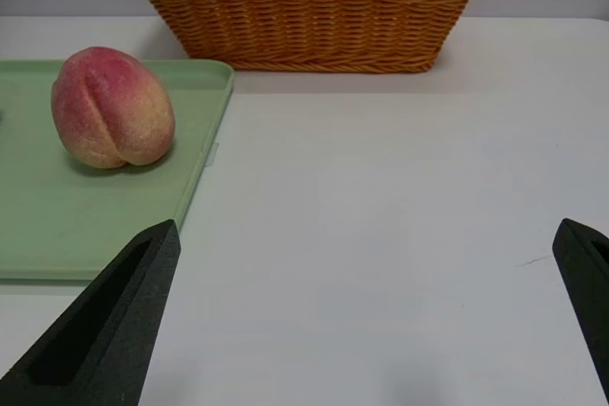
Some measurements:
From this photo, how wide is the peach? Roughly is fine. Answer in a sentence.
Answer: The real width of the peach is roughly 7 cm.
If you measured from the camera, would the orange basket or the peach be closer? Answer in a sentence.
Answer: Comparing the orange basket with the peach, the nearer to the camera is the peach.
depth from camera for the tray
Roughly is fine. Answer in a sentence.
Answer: From the lens, the tray is about 29 cm away.
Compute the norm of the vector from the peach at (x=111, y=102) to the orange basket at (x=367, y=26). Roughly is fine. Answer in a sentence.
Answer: Measured point to point, the peach at (x=111, y=102) and the orange basket at (x=367, y=26) are 23 cm apart.
